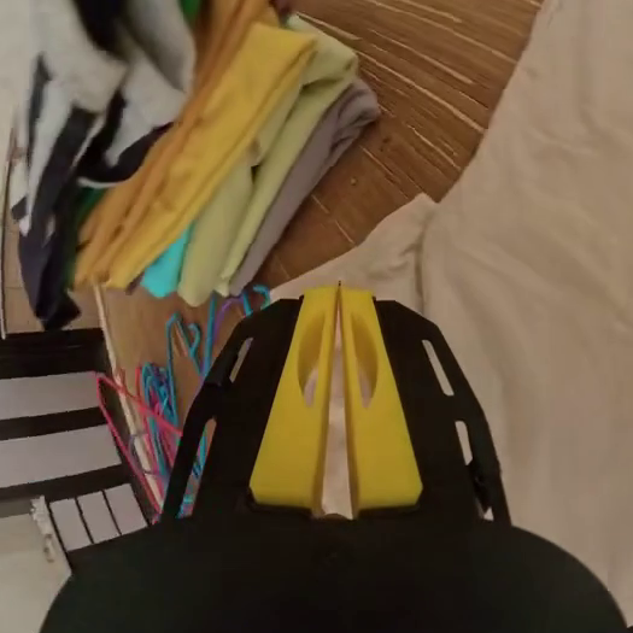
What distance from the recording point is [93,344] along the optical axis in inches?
98.68

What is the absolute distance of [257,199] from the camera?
0.851 feet

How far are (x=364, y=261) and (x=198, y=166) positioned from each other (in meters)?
0.130

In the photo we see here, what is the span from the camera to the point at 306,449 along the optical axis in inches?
2.86

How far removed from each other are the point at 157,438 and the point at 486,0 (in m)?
0.663

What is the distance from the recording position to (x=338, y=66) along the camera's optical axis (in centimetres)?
19.0

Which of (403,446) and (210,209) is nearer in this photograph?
(403,446)

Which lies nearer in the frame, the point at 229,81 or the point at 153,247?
the point at 229,81

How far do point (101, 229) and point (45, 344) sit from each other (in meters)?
2.804

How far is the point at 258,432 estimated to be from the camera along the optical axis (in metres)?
0.076

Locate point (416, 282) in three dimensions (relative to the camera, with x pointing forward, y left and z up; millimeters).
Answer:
(217, -66, 22)

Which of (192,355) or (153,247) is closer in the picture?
(153,247)

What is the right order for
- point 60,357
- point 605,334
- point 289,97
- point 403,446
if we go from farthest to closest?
point 60,357, point 289,97, point 605,334, point 403,446

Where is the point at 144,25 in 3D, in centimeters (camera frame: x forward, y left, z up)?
(8.9, 6.7, 10.5)

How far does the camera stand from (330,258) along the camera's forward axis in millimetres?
272

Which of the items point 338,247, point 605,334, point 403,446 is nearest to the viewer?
point 403,446

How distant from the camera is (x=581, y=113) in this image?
13.6 cm

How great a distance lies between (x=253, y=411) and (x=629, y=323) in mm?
184

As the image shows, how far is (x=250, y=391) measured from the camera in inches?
3.33

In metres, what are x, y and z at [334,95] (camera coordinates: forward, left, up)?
(0.212, -0.011, 0.157)

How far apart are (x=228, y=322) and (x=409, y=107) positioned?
0.921 feet

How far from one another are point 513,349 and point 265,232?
0.214m

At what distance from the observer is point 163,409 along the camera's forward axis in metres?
0.470
